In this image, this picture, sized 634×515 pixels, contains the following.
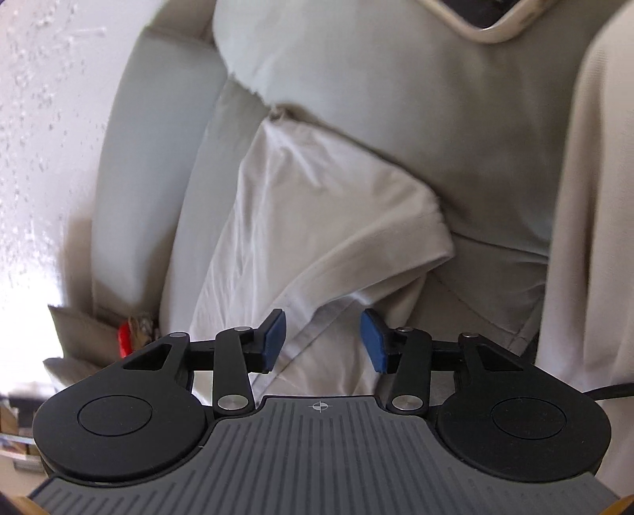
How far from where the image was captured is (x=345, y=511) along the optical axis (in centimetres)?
3.2

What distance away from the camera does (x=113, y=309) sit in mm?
789

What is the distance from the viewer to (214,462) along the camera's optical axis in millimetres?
40

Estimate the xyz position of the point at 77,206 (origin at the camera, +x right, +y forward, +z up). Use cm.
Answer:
(-72.1, 62.9, 14.5)

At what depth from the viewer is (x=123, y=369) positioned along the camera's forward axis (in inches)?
2.46

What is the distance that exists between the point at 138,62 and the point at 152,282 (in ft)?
1.92

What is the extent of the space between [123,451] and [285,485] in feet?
0.10

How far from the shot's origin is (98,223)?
0.61m

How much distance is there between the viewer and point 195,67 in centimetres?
45.1

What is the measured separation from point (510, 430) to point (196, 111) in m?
0.64

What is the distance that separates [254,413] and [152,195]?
2.259ft

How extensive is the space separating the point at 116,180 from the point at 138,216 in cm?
10.8

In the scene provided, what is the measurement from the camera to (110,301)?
771 millimetres

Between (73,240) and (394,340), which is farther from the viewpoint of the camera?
(73,240)

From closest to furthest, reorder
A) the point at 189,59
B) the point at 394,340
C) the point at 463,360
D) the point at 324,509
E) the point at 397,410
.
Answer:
the point at 324,509, the point at 397,410, the point at 463,360, the point at 394,340, the point at 189,59

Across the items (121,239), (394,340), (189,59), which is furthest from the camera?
(121,239)

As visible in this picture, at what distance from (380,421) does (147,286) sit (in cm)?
87.2

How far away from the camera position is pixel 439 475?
0.123ft

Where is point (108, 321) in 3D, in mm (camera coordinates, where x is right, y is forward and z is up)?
(-764, 822, -227)

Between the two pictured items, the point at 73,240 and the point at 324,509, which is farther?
the point at 73,240

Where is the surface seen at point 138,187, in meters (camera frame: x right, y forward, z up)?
(-0.435, 0.577, 0.161)

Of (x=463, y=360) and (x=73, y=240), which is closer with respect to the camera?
(x=463, y=360)

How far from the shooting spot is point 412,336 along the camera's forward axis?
92mm
